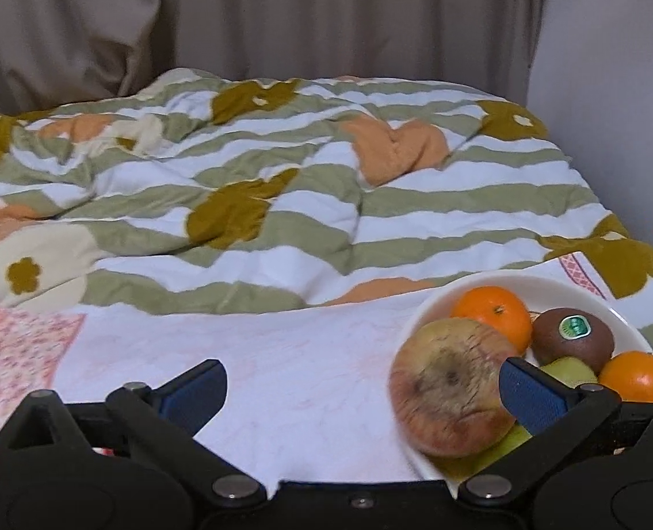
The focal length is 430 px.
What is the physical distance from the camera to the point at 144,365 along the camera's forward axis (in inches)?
11.65

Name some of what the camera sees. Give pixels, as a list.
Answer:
- bowl [501,279]

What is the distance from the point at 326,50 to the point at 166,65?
49.7 cm

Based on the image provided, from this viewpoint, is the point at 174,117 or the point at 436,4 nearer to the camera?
the point at 174,117

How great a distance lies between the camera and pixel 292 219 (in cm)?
62.0

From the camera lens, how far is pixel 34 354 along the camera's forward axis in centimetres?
30.3

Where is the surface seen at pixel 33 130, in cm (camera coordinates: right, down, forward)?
(-70.2, -31.4, 81.0)

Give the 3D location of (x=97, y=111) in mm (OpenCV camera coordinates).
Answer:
(-629, -413, 995)

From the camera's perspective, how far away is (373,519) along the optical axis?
0.181ft

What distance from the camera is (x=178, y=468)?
0.222 ft

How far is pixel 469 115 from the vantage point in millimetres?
929

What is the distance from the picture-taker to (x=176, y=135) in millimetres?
915

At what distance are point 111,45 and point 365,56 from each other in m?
0.773

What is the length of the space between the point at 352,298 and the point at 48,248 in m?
0.514

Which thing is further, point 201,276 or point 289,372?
point 201,276

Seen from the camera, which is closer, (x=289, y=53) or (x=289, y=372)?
(x=289, y=372)

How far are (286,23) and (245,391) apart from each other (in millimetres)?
1179

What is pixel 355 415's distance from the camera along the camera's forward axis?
0.265 meters
